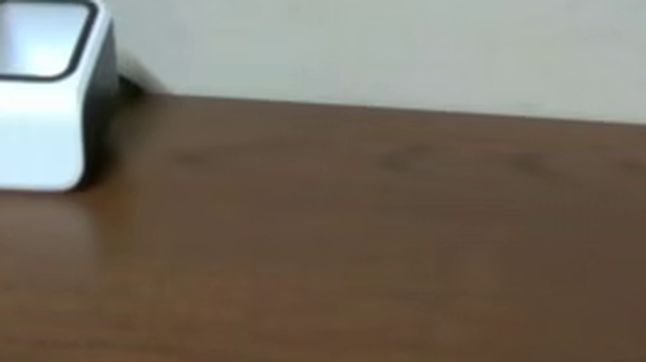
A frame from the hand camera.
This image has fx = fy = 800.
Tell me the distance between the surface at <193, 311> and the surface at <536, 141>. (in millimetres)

Roughly 295 millimetres in a straight line.

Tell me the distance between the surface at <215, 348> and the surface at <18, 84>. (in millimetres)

Roughly 210 millimetres in a straight line.

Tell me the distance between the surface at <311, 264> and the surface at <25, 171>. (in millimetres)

Roughly 183 millimetres in a straight line.

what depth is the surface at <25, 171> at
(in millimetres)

Estimated at 478 millimetres.

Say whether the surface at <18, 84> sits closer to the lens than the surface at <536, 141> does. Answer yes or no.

yes

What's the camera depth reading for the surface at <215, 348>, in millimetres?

363 millimetres.

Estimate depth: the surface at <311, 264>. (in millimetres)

Estimated at 426 millimetres.

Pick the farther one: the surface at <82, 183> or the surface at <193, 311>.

The surface at <82, 183>, I'd say.

